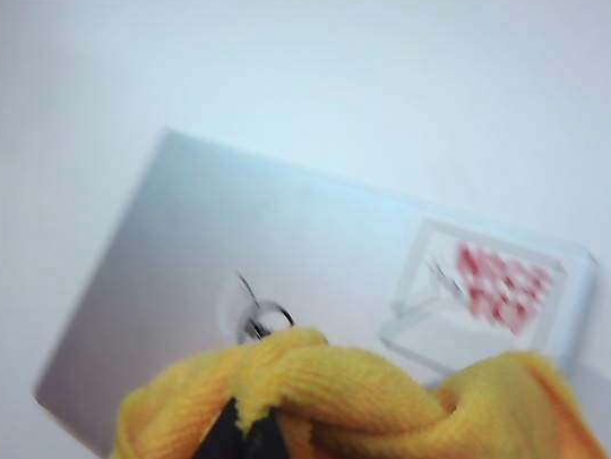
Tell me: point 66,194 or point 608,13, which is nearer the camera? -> point 608,13
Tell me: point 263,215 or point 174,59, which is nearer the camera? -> point 263,215
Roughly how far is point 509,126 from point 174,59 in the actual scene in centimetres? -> about 30.1 centimeters
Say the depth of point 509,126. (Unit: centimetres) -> about 33.0 centimeters
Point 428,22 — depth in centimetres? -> about 37.6 centimeters
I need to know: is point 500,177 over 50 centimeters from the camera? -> no
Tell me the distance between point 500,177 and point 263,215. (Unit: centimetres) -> about 15.8 centimeters
